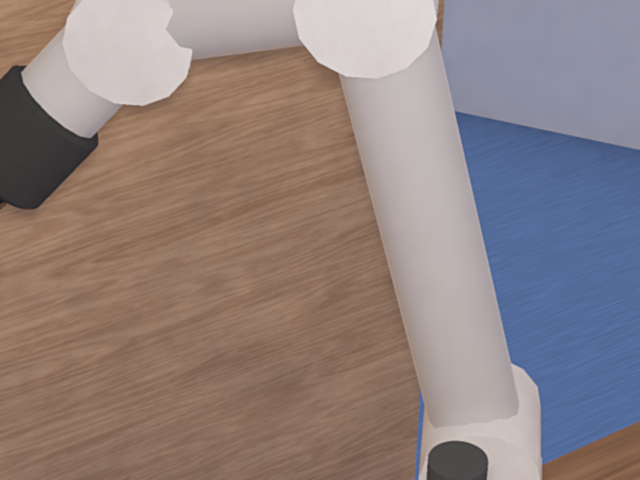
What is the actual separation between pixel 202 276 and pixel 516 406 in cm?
42.4

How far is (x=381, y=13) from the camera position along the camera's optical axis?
2.890 feet

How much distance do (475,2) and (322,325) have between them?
1781 millimetres

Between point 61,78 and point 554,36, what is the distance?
7.455 ft

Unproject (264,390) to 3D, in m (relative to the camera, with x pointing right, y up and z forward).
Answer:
(-0.047, -0.128, 1.508)

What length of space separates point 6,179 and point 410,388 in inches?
27.24

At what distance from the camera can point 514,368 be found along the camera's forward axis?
1.081 meters

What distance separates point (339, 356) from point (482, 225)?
4.845 ft

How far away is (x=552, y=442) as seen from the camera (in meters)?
2.509

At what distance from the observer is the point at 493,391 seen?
1.022 m

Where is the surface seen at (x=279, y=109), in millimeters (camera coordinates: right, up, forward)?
(-31, 101, 1370)

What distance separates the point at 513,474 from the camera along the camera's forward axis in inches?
40.58

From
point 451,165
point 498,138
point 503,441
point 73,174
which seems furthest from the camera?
point 498,138

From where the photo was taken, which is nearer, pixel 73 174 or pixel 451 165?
pixel 451 165

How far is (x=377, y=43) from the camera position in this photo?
2.920ft

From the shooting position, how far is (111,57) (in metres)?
0.971

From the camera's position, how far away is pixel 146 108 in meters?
1.296

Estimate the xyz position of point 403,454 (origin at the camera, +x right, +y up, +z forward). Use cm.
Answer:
(7.8, -20.0, 165.6)

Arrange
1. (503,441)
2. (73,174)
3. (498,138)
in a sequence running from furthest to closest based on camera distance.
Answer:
(498,138)
(73,174)
(503,441)

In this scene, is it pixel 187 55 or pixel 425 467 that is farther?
pixel 425 467

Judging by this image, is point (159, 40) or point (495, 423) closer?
point (159, 40)

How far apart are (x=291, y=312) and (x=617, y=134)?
1844mm

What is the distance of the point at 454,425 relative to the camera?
1032 mm
